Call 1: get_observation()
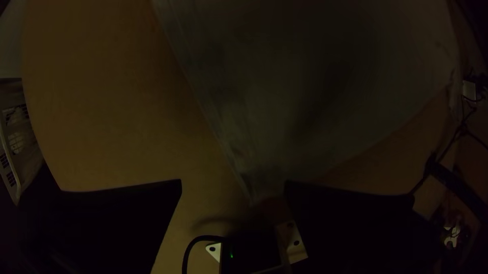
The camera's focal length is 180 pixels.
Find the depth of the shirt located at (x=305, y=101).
Around 13.3 centimetres
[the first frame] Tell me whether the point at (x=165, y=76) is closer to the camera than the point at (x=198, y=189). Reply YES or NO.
YES
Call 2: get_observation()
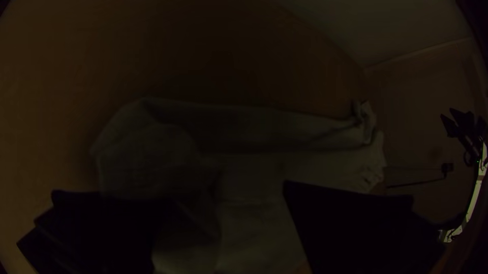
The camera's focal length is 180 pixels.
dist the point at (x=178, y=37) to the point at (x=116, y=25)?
Around 5.8 centimetres
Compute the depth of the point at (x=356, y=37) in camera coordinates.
Around 44.3 centimetres
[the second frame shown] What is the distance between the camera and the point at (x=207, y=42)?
Around 14.4 centimetres
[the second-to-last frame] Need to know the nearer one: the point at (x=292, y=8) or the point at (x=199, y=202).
The point at (x=292, y=8)
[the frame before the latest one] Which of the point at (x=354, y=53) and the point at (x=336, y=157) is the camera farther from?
The point at (x=336, y=157)
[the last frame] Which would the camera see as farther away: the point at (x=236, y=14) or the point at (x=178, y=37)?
The point at (x=236, y=14)
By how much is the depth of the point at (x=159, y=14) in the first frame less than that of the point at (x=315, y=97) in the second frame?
12.2 centimetres
